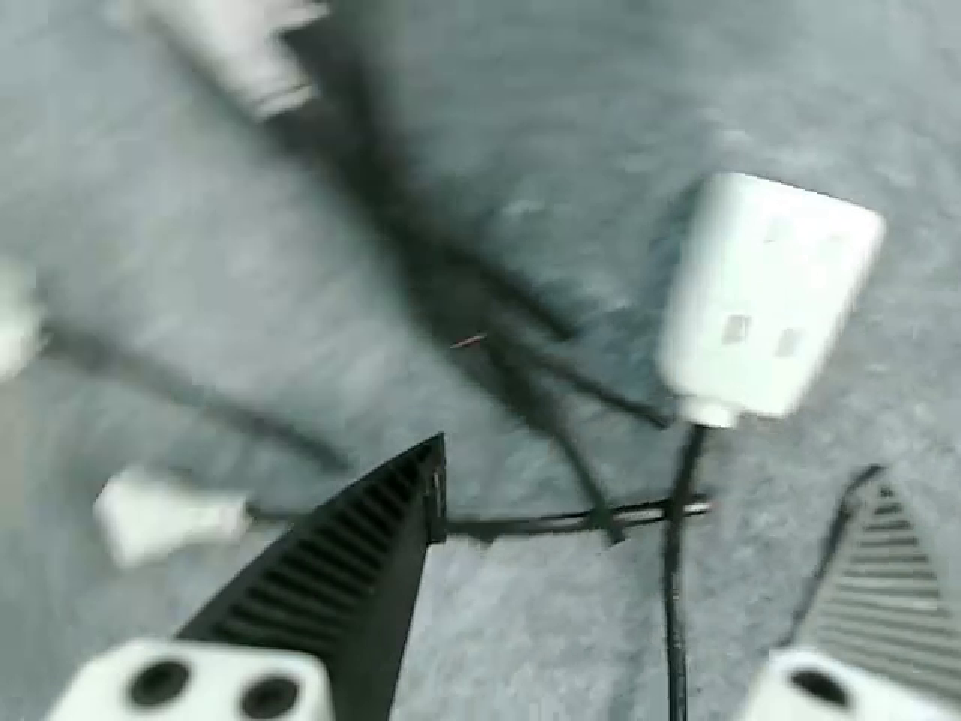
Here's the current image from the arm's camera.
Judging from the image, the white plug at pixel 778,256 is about 5.7 centimeters long.
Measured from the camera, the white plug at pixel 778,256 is 14.1 centimeters away.
